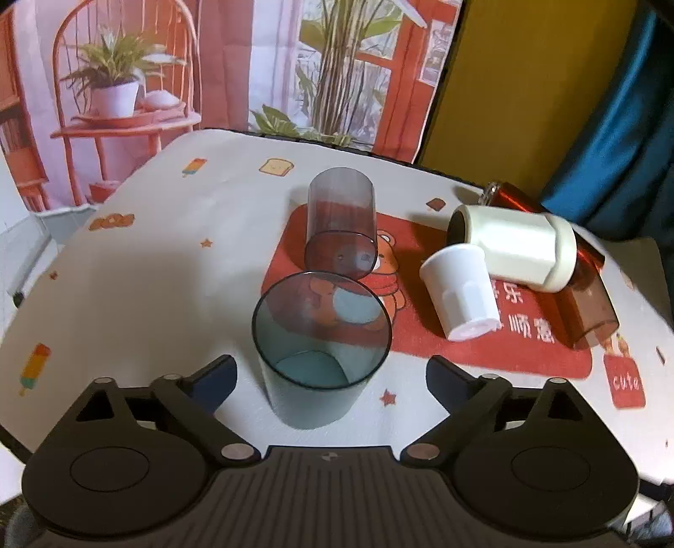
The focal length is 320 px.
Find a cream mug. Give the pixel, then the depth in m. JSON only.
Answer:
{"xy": [514, 247], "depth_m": 0.254}

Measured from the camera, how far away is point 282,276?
0.268m

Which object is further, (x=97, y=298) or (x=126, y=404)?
(x=97, y=298)

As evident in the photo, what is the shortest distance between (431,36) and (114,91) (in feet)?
1.917

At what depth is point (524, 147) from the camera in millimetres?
406

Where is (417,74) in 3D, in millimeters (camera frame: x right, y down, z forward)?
(145, -353, 429)

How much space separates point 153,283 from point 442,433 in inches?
9.97

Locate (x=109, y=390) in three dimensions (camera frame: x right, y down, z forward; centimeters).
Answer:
(-6.7, 3.2, 7.4)

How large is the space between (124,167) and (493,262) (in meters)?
0.725

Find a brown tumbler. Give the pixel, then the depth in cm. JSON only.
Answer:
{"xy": [590, 308], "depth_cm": 23.8}

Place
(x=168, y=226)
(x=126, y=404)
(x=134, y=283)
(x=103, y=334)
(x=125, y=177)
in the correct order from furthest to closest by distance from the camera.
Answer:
(x=125, y=177) → (x=168, y=226) → (x=134, y=283) → (x=103, y=334) → (x=126, y=404)

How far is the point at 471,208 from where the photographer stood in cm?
26.9

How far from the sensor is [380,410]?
0.205 m

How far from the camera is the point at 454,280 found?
0.230 meters

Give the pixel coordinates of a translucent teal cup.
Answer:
(318, 358)

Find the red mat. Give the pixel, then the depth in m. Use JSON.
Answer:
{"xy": [497, 346], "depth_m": 0.253}

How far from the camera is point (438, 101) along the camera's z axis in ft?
1.527

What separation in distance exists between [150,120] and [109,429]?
0.628 m

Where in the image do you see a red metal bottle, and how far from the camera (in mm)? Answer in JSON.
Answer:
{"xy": [527, 200], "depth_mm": 322}

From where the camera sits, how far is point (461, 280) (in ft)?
0.747

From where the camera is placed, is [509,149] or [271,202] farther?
[509,149]

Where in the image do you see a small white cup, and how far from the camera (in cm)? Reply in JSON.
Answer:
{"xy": [461, 291], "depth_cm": 22.5}

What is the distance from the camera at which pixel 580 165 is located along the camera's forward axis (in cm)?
32.9
